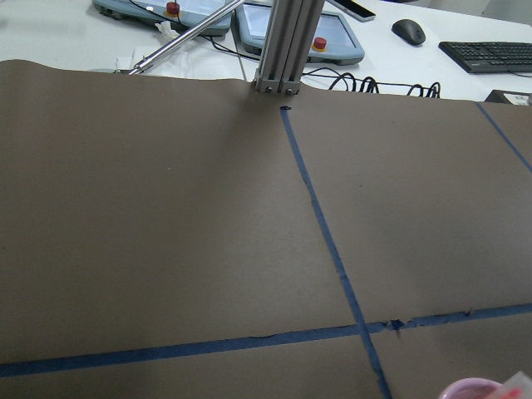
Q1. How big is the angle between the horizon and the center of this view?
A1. 48 deg

